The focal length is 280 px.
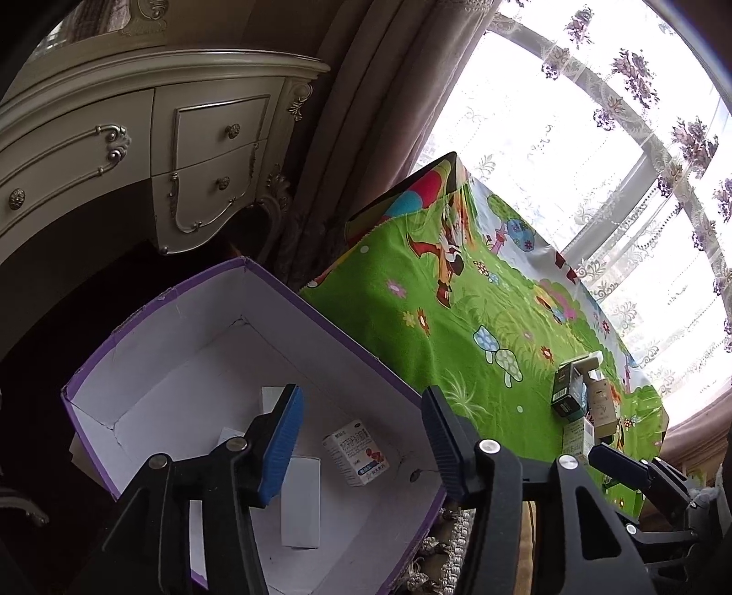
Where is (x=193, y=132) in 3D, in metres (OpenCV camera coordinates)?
(-0.258, -0.282, 0.308)

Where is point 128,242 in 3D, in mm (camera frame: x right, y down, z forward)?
(-847, -271, 743)

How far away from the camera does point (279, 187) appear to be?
0.621 meters

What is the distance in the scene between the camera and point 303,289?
0.291 metres

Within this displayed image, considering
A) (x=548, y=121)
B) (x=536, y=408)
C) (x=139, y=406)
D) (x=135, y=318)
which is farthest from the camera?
(x=548, y=121)

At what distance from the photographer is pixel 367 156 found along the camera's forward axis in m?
0.581

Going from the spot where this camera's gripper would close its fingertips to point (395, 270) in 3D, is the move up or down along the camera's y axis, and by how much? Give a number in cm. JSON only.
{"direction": "up", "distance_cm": 8.5}

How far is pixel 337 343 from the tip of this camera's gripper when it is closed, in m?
0.147

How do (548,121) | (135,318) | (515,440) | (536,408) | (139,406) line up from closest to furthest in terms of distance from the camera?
(135,318) → (139,406) → (515,440) → (536,408) → (548,121)

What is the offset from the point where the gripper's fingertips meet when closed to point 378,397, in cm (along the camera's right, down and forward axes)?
(1.9, 5.1, 15.8)

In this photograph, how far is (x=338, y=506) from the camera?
10.35 inches

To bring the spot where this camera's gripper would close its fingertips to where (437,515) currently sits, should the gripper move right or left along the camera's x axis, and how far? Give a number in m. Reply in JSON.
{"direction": "right", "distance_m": 0.066}

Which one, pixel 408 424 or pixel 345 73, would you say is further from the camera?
pixel 345 73

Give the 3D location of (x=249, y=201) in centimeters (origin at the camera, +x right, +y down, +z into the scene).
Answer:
(-26.6, -27.4, 59.6)

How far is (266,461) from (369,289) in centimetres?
22.9

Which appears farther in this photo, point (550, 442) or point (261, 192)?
point (261, 192)

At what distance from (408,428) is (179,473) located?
0.262 metres

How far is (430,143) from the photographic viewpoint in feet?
2.266

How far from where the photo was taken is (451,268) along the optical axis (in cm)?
42.7

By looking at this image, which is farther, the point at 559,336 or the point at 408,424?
the point at 559,336

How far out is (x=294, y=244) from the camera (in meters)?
0.764

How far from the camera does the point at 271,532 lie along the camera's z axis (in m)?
0.215

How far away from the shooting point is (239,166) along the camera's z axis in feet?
1.543

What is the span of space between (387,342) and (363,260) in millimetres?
91

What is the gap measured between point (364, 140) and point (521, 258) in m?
0.472

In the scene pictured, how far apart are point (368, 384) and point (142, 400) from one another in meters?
0.263

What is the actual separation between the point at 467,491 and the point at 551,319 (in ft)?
1.953
